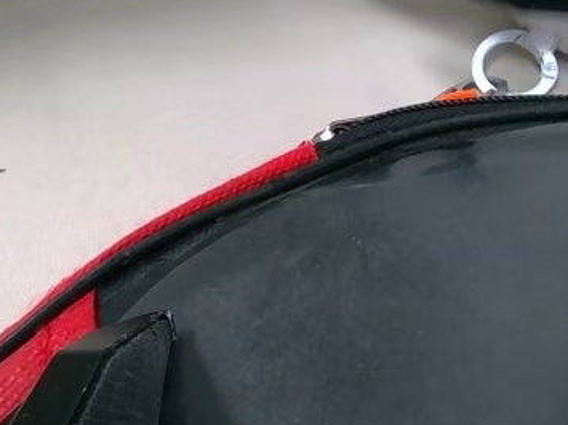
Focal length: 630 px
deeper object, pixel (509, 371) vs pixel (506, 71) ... pixel (506, 71)
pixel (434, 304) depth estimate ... 4.1 inches
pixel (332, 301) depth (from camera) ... 4.1 inches
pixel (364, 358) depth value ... 3.9 inches
